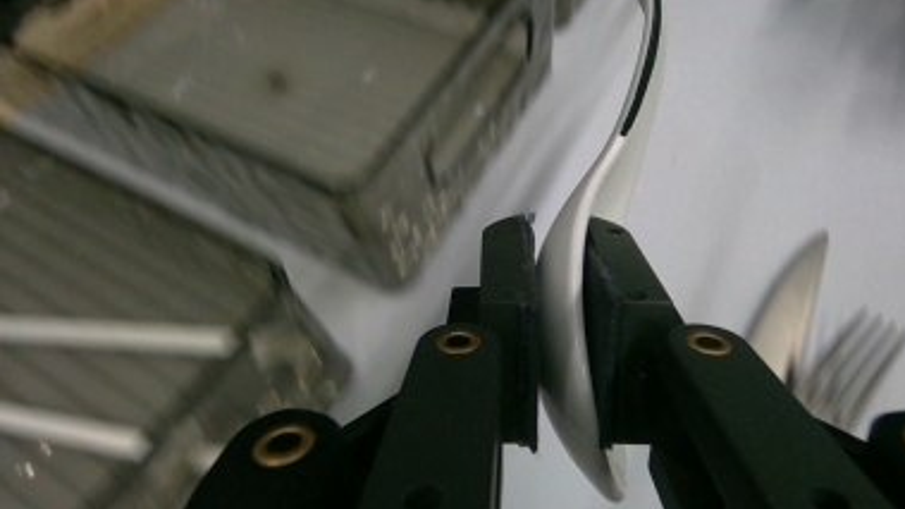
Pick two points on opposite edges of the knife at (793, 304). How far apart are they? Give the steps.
Actual size ≈ 1.8 cm
Endpoints: (767, 298), (813, 309)
Size in the image = sqrt((813 - 767)^2 + (309 - 298)^2) = 47 px
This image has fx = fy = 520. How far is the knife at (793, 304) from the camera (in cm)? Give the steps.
Depth = focal length * actual size / size in the image = 520 * 1.8 / 47 = 19.9 cm
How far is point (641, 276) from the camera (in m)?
0.084
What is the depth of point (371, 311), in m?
0.209
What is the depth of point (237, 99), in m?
0.272
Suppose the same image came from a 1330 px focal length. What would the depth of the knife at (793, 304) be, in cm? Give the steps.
Depth = focal length * actual size / size in the image = 1330 * 1.8 / 47 = 50.9 cm
